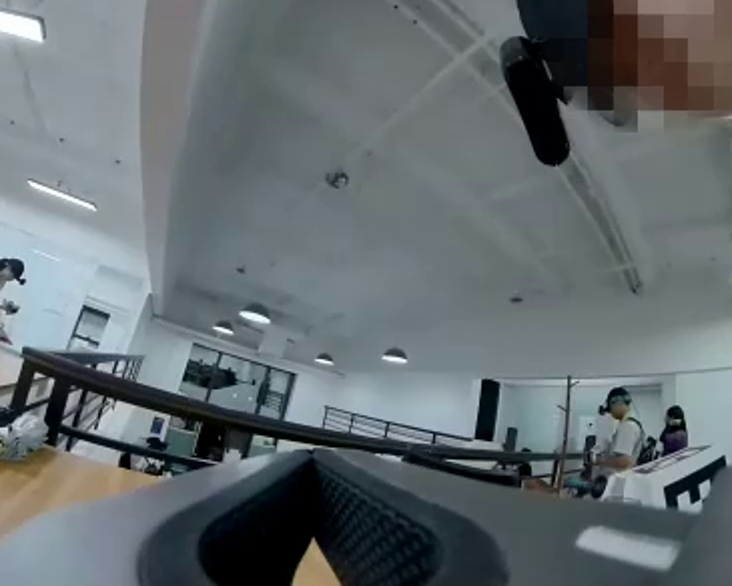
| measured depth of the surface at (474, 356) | 5325 millimetres |
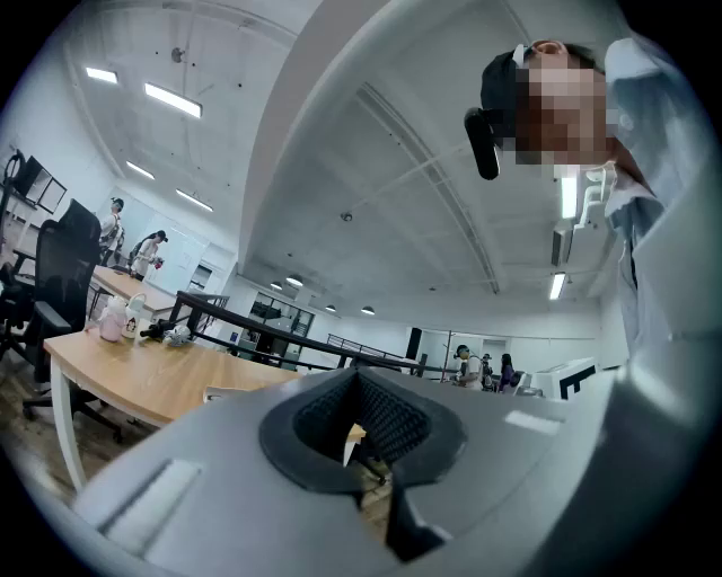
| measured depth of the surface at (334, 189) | 2915 millimetres |
